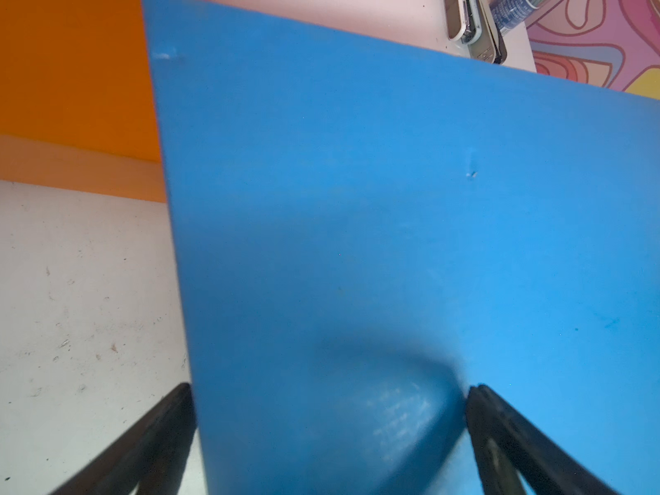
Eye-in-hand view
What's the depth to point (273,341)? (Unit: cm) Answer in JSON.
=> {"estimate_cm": 8.2}
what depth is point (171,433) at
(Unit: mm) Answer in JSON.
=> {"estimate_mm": 81}
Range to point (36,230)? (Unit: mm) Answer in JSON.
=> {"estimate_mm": 224}
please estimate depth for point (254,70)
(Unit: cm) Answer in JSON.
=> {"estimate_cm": 8.6}
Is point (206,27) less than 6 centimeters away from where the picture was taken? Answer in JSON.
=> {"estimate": false}
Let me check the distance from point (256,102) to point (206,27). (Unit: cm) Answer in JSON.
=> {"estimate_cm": 2.6}
